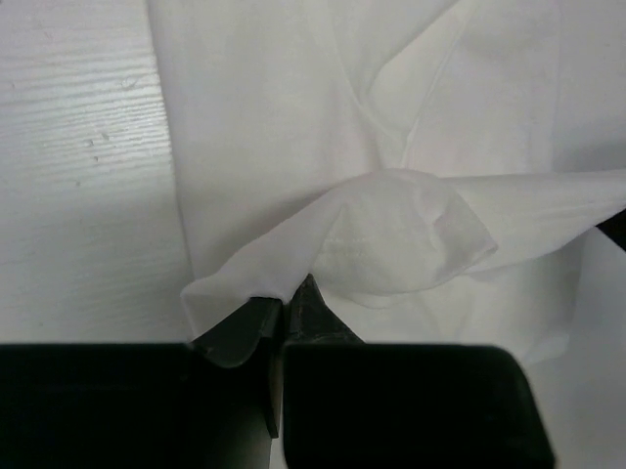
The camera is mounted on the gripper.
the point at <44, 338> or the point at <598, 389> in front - The point at <44, 338>.
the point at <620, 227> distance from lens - 18 cm.
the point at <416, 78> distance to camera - 21 cm.
